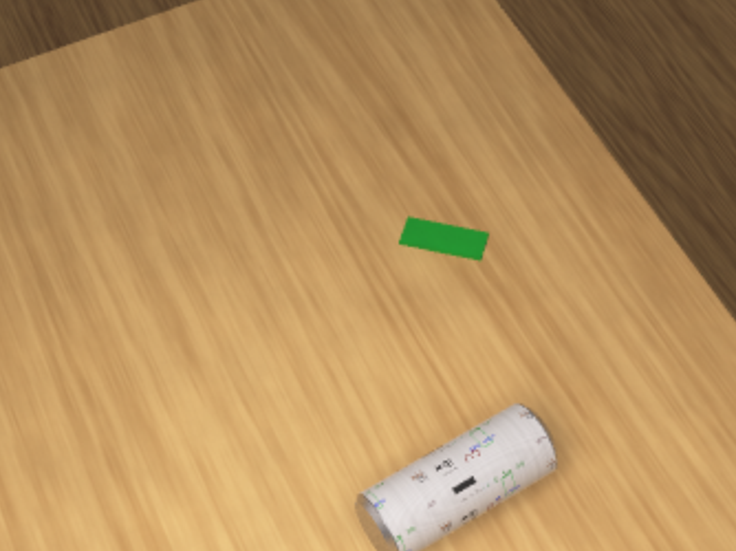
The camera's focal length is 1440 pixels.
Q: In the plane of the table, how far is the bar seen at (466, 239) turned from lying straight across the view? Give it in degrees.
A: 16
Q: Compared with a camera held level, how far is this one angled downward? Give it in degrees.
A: 54
